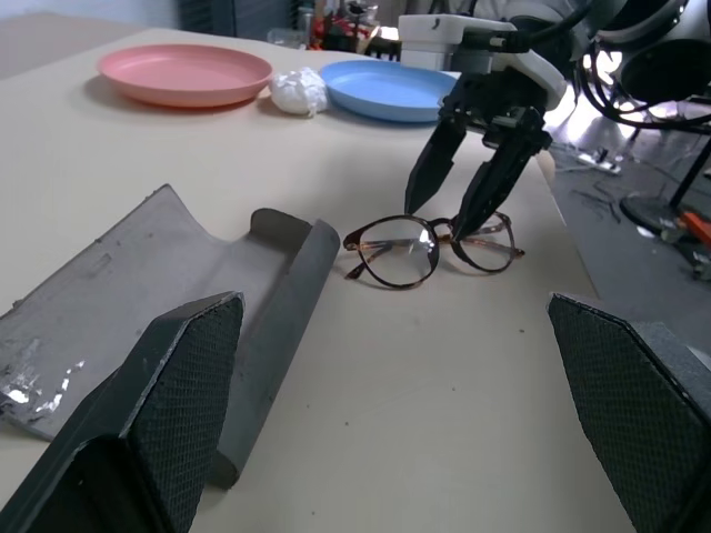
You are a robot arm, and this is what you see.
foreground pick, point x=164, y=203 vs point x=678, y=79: point x=164, y=203
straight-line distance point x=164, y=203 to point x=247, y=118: 244 millimetres
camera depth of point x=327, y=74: 588 millimetres
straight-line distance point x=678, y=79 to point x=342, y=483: 387 millimetres
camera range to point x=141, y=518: 61 millimetres
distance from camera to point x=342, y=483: 175 millimetres
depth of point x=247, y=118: 470 millimetres
